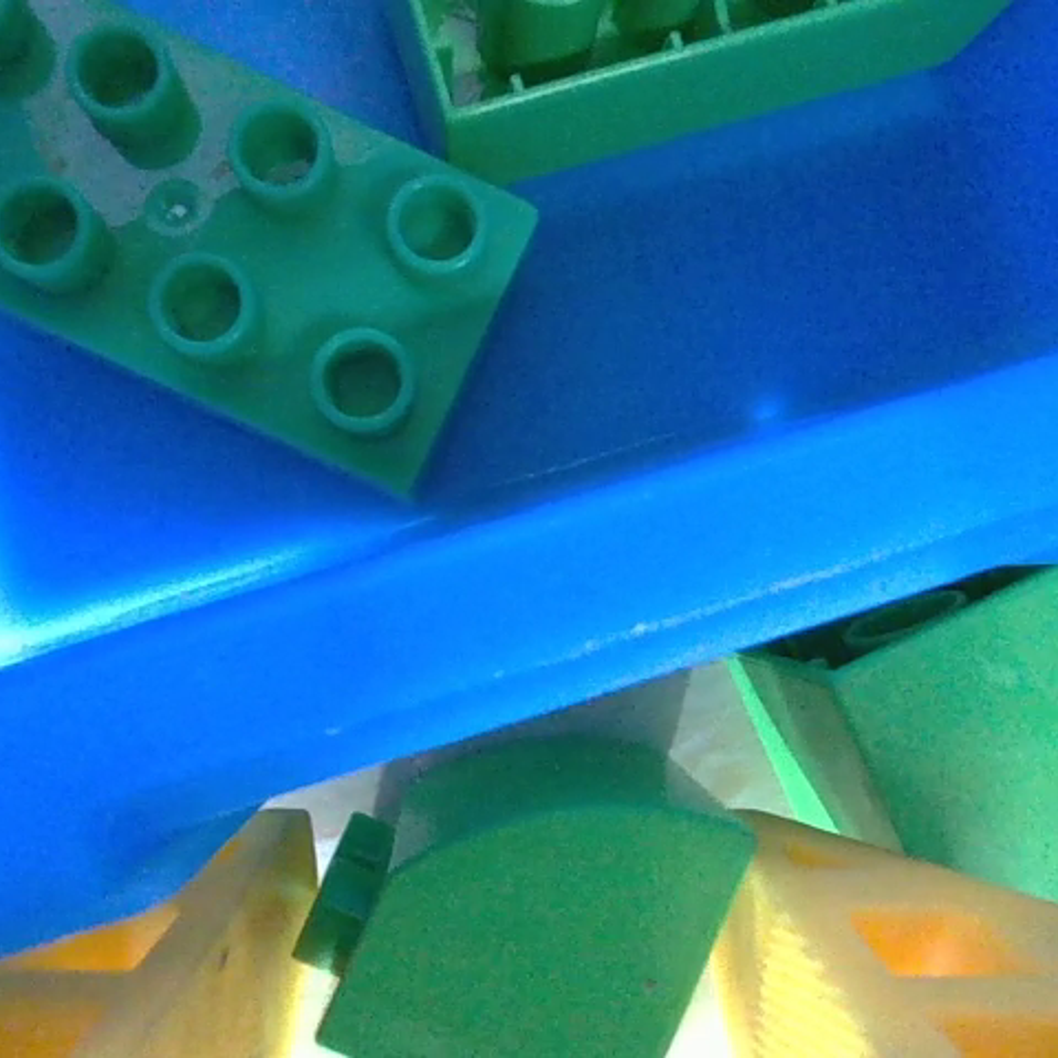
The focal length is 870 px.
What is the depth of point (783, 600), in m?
0.053
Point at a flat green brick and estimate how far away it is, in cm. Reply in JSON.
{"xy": [179, 243], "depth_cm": 8.1}
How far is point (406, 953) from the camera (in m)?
0.073
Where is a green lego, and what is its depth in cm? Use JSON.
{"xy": [532, 893], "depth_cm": 7.4}
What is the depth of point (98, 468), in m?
0.100
